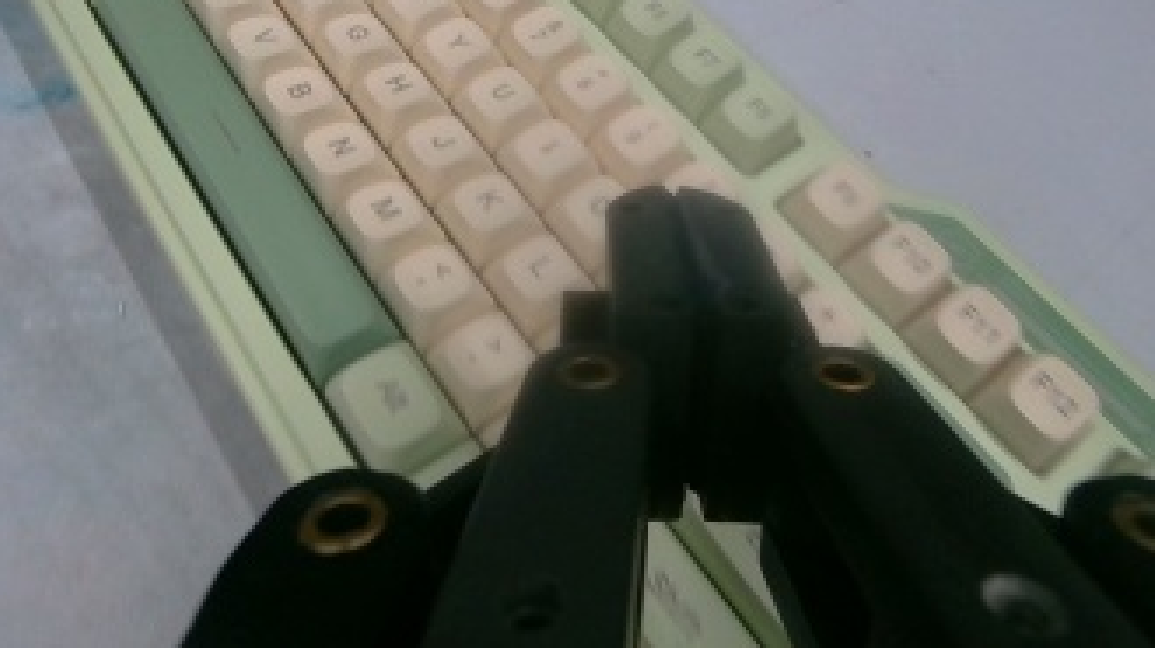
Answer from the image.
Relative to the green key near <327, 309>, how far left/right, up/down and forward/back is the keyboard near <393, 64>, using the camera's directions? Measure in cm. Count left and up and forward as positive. (-0.3, +5.3, +3.4)
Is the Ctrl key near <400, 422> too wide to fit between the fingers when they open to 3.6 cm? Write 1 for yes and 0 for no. 0
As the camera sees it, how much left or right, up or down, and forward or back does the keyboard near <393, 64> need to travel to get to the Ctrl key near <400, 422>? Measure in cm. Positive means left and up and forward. (-1.3, -7.2, -4.3)
